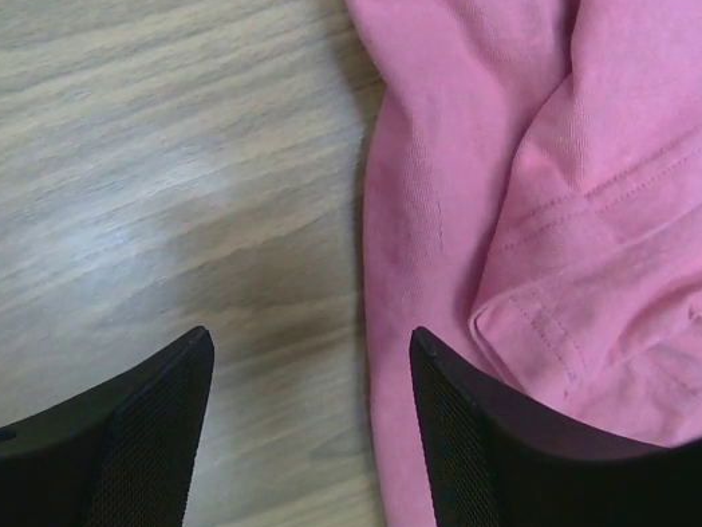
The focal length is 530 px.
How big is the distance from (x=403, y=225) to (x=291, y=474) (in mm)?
100

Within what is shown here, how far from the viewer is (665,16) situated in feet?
0.55

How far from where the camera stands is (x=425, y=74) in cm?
15.4

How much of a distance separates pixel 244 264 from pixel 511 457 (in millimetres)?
123

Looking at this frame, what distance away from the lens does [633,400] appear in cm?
18.9

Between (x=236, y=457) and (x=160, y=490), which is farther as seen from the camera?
(x=236, y=457)

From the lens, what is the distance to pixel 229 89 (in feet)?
0.54

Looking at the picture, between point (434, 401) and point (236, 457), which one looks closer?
point (434, 401)

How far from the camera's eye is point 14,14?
149 millimetres

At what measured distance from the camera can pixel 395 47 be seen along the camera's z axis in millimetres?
150

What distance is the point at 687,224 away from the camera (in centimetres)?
18.4

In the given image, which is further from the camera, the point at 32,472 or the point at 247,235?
the point at 247,235

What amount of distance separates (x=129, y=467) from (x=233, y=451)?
0.10 metres

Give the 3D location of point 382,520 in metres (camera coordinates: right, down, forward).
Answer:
(0.012, 0.098, 0.199)

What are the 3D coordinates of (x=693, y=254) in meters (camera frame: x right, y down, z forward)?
(0.120, -0.003, 0.187)

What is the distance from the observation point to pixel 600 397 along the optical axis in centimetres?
19.1

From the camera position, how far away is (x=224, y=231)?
6.71 inches

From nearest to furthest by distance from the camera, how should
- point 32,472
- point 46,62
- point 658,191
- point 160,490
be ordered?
point 32,472, point 160,490, point 46,62, point 658,191

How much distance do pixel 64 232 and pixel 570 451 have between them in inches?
6.15

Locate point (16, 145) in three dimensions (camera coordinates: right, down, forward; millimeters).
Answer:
(-102, -36, 156)

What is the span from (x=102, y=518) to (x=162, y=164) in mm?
114

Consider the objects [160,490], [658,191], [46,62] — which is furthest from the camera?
[658,191]

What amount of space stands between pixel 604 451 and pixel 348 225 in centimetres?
12.2
